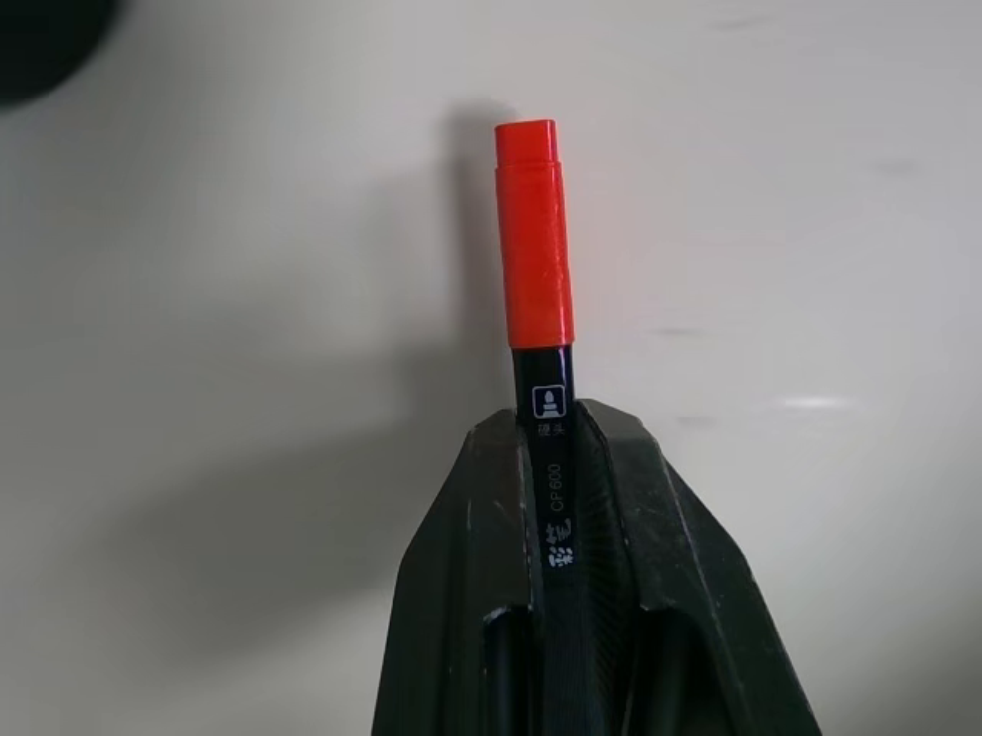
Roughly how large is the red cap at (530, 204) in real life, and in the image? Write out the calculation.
Actual size ≈ 3.4 cm
Opposite edges: (524, 121), (542, 347)
Size in the image = √((542 − 524)² + (347 − 121)²) = 227 px
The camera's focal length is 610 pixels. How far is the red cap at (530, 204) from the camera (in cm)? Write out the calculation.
Distance = focal length × actual size / size in the image = 610 × 3.4 / 227 = 9.1 cm
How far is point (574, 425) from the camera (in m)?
0.10
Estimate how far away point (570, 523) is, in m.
0.10
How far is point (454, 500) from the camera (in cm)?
7.4
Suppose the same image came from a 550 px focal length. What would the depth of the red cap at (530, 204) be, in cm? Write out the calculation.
Distance = focal length × actual size / size in the image = 550 × 3.4 / 227 = 8.2 cm
